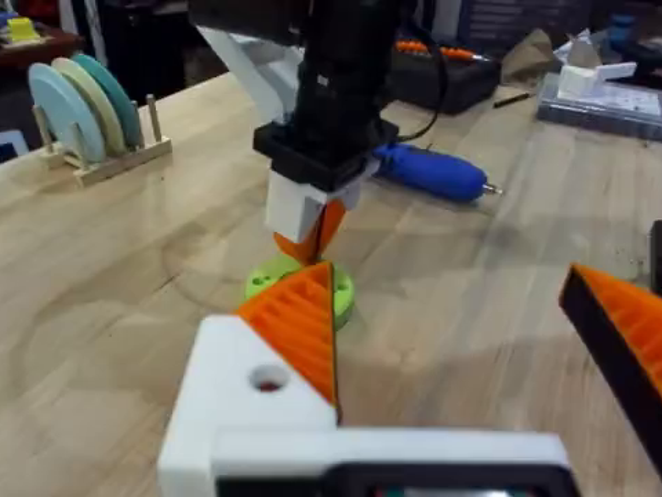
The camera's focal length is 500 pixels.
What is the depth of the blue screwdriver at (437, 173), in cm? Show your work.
Real span ~ 4.6 cm
Endpoints: (431, 194), (444, 155)
Span in the image = sqrt((444 - 431)**2 + (194 - 155)**2) = 41 px
Depth = focal length * real span / span in the image = 500 * 4.6 / 41 = 56.1 cm
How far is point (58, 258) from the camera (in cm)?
45.5
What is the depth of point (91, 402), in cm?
33.4
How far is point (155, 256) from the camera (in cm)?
46.5
